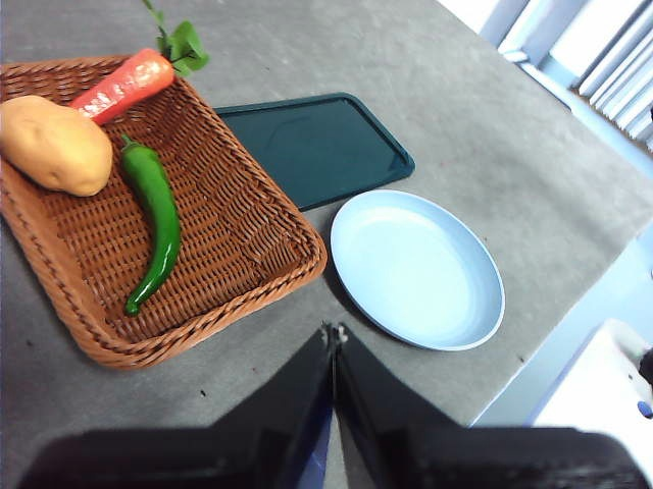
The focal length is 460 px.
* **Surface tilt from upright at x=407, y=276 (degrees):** 90
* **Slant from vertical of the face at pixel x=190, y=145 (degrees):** 24
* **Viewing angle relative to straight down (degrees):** 43
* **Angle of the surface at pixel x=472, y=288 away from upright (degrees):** 65
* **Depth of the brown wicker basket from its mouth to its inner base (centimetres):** 5.5
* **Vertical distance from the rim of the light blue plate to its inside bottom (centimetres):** 2.1
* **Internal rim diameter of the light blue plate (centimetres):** 18.4
